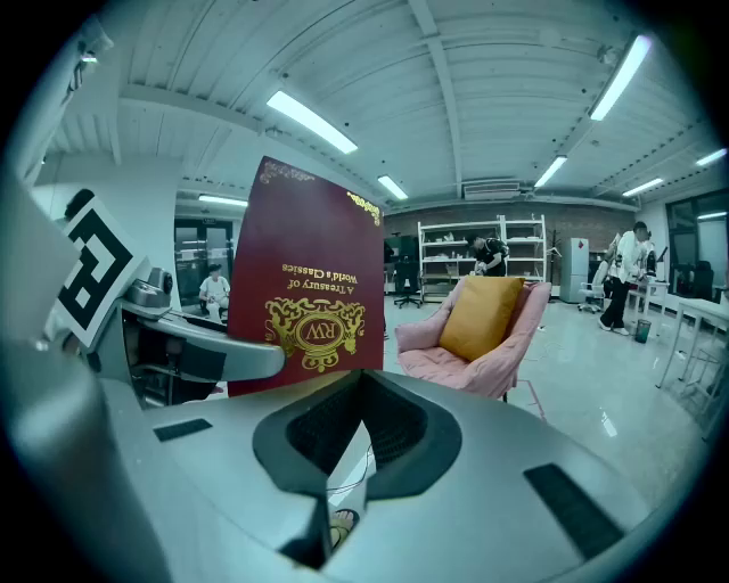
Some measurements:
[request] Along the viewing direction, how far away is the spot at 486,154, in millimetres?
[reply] 2075
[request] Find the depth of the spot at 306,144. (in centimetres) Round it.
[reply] 199
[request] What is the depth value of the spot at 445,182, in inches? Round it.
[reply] 128
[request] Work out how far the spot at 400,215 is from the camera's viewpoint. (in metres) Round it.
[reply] 4.63
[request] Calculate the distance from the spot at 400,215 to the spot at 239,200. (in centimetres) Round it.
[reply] 398
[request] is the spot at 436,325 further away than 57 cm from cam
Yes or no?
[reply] Yes
